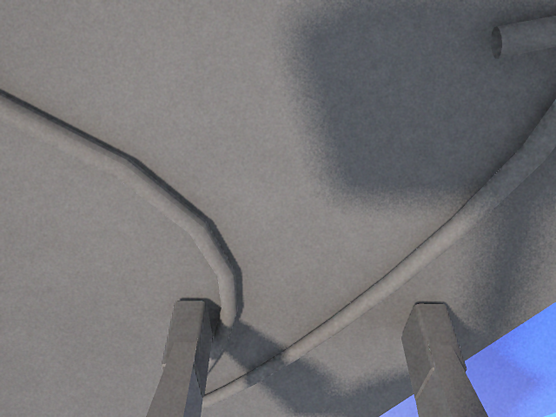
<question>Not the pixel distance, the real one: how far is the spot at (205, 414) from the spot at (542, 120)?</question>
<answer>18.2cm.</answer>
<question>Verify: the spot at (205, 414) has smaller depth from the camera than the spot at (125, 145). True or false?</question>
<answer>False.</answer>
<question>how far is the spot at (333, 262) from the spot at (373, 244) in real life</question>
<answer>1.2cm.</answer>
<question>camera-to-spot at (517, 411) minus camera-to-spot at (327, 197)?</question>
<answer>9.4cm.</answer>
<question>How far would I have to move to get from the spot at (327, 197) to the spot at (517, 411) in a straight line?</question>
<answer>16.2cm.</answer>
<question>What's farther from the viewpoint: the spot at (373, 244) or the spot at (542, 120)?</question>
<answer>The spot at (373, 244).</answer>
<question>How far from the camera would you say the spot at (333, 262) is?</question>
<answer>11.2cm.</answer>
